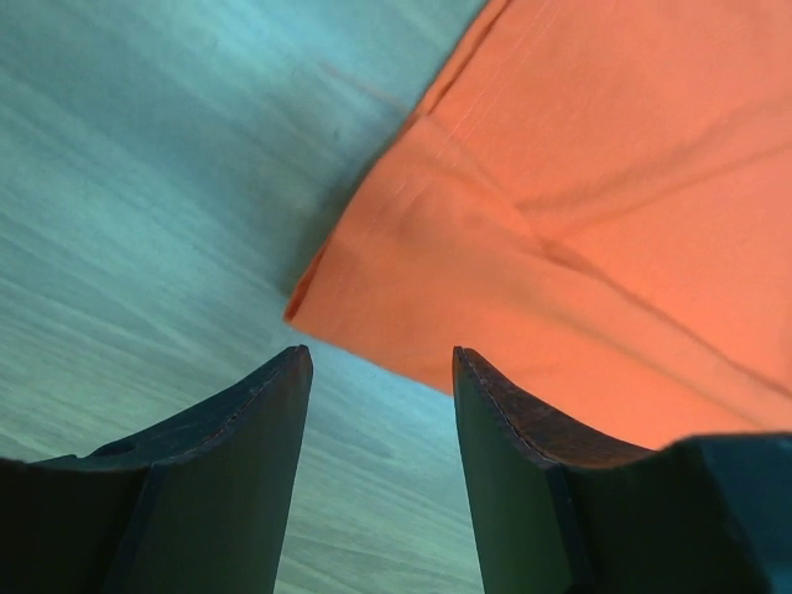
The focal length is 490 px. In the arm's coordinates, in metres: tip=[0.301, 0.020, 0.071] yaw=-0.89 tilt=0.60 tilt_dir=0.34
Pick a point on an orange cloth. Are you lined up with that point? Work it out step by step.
Orange cloth: pixel (573, 215)
Where the gripper would land if it went straight down: (354, 297)
Error right in the picture ~ 0.098 m
Error up in the picture ~ 0.030 m
Picture right, in the arm's axes = (cos(yaw), sin(yaw)) = (cos(-0.89), sin(-0.89)) = (0.629, -0.777)
Picture up, in the arm's axes = (-sin(yaw), cos(yaw)) = (0.777, 0.629)
Move = error right * picture right + error up * picture up = 0.098 * (0.629, -0.777) + 0.030 * (0.777, 0.629) = (0.085, -0.057) m
Target = tip + move = (0.301, 0.020) + (0.085, -0.057) = (0.386, -0.037) m
Distance to move = sqrt(0.085**2 + (-0.057)**2) = 0.102 m
Lined up (within 0.02 m)? 0.102 >= 0.02, so no
